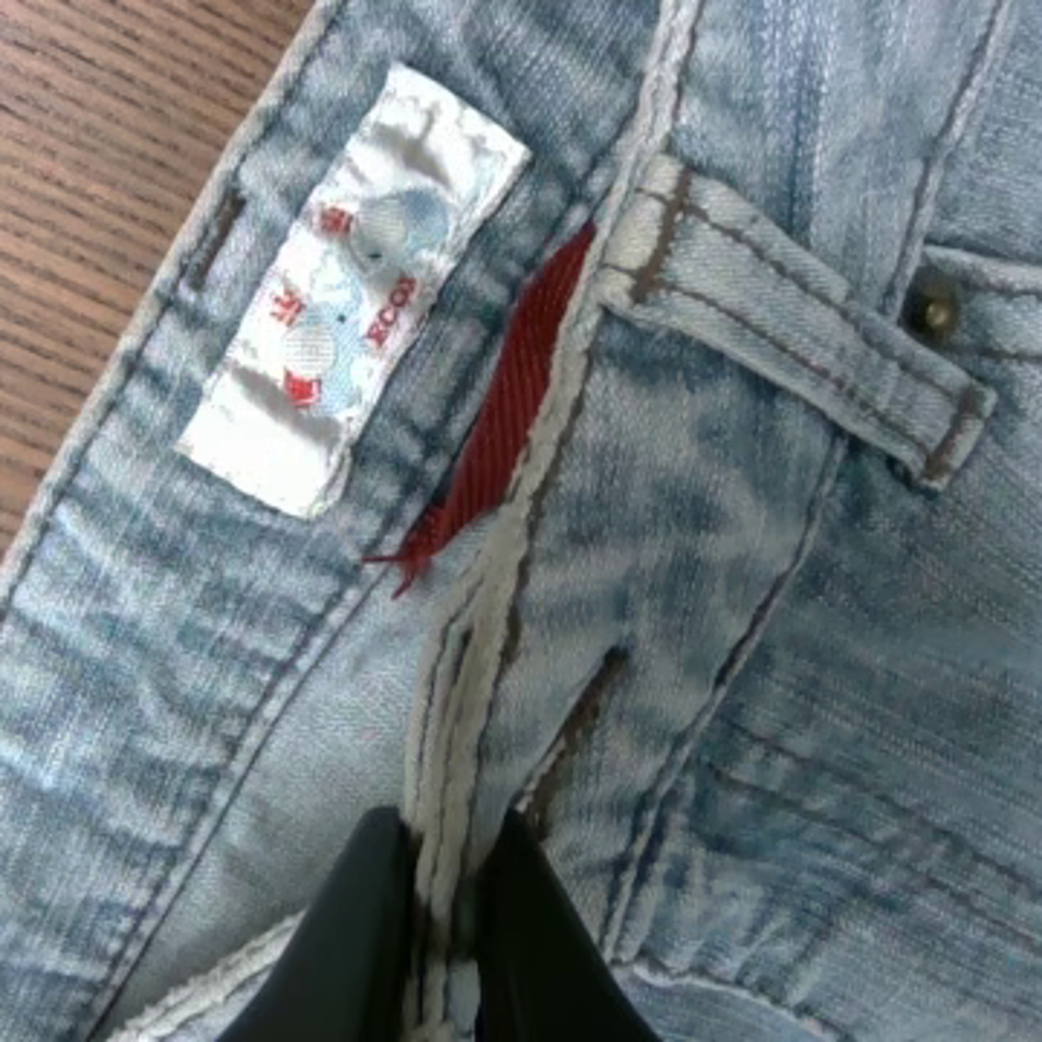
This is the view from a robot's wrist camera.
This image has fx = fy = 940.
### which way does the white label need to move to get to the denim shorts @ (892,632)? left or right?
Right

### Moving the denim shorts @ (892,632) toward the white label: up or down, as seen in the picture?
Up

### Does the white label measure under 2 inches across? Reply YES or NO.
YES

